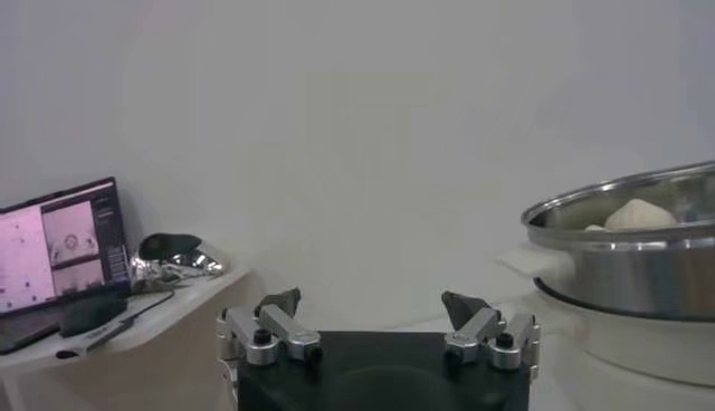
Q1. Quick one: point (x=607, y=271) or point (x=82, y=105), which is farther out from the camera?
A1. point (x=82, y=105)

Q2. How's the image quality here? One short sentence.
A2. It's a bit soft and grainy with dull, even lighting, but the main objects are still recognisable.

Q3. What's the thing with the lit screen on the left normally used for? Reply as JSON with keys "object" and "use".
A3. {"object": "laptop", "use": "running software and viewing information on a screen"}

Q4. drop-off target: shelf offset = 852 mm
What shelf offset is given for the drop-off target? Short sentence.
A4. The shelf offset for the drop-off target is 852 mm.

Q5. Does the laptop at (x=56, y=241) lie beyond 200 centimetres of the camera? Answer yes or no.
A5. no

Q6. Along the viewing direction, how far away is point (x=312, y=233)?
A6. approx. 75.9 centimetres

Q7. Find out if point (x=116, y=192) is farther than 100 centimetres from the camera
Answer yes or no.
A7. no

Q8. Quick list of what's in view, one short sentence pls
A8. There's a laptop, a dark mouse-like object, a cable or pen-like item and a shiny silver bundle on a white shelf, a metal steamer pot with a pale bun-like item in it, and a two-fingered gripper in front of a plain wall.

